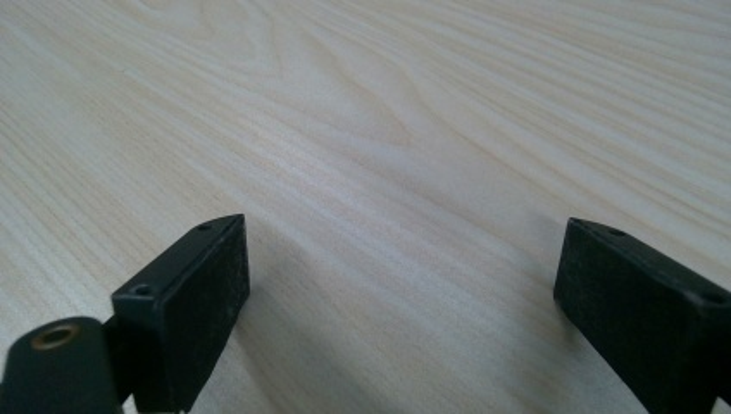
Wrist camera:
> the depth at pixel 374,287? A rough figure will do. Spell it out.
Ten centimetres.
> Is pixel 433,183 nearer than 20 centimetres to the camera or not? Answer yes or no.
Yes.
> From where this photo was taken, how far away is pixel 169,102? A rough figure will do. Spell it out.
Fourteen centimetres.
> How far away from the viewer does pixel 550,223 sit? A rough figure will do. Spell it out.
Eleven centimetres.
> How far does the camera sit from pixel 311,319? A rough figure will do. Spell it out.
Ten centimetres.
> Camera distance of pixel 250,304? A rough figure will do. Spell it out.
Ten centimetres.
